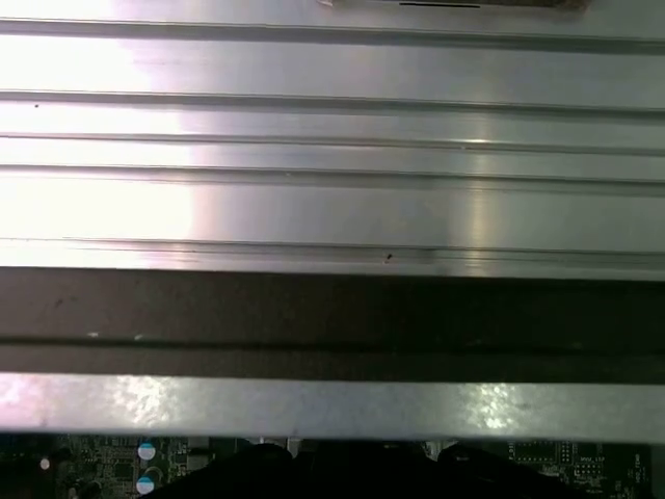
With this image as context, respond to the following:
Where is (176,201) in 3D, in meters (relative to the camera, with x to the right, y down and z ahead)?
(-0.083, -0.029, 0.219)

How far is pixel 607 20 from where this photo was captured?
0.214 m

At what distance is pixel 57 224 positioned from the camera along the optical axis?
8.35 inches

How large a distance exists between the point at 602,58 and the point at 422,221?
0.420 feet

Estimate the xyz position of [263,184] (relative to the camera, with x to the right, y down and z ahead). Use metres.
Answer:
(-0.036, -0.038, 0.220)

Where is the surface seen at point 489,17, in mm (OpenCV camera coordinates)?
(84, -127, 217)

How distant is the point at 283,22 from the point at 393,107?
0.240 ft

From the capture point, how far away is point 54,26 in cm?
21.4

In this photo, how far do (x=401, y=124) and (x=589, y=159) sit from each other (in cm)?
10.1

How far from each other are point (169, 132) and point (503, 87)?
6.94 inches

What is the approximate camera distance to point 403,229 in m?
0.214

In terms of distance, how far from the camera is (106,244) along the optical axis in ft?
0.706

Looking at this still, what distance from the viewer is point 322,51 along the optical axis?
0.213 metres

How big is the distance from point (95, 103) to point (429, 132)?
0.176m

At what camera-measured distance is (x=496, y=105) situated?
214 millimetres

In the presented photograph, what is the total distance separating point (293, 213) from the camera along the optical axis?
21.9 centimetres

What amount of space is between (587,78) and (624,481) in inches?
7.94

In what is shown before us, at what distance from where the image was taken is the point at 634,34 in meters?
0.214
